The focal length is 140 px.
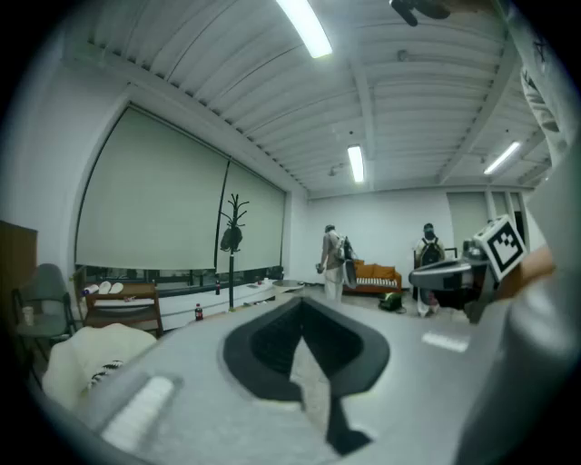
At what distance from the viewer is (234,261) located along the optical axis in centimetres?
209.9

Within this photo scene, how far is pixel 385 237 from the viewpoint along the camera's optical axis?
3146mm

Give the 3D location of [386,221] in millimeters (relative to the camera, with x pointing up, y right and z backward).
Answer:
(173, 2270, -3192)

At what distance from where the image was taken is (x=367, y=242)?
3.339 m

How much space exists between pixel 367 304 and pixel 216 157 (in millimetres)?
3686

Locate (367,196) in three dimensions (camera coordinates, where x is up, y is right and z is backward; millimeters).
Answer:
(863, 1895, -3503)

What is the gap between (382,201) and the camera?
3300 mm

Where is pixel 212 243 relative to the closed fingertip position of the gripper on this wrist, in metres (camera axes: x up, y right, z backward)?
(-0.178, -1.245, -1.676)

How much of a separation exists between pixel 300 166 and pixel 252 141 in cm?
116.1

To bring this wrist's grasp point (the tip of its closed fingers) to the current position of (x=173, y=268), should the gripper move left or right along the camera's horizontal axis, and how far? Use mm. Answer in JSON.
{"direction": "left", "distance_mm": 1503}

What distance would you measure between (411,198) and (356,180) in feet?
5.942

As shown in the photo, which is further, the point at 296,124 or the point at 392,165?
the point at 392,165

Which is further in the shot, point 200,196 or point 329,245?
point 329,245

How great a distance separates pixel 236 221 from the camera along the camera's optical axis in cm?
158.2

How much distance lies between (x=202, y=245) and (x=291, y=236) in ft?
6.686

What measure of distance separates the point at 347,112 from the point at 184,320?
129.82 inches

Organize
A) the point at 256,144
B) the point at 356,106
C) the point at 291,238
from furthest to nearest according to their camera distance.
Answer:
the point at 291,238 > the point at 256,144 > the point at 356,106

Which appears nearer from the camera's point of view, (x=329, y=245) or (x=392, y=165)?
(x=329, y=245)

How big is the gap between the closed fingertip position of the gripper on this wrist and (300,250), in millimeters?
3593

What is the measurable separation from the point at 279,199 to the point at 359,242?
2343mm

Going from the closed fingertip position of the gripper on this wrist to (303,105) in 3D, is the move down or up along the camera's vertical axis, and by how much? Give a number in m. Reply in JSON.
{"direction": "up", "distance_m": 1.631}

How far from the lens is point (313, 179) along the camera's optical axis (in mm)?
3414

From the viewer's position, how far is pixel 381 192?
3341mm

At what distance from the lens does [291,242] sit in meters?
3.317

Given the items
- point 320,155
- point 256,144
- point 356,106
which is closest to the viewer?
point 356,106

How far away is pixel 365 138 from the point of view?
189.7 cm

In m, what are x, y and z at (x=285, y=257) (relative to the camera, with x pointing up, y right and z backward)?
(-0.717, -0.311, -3.251)
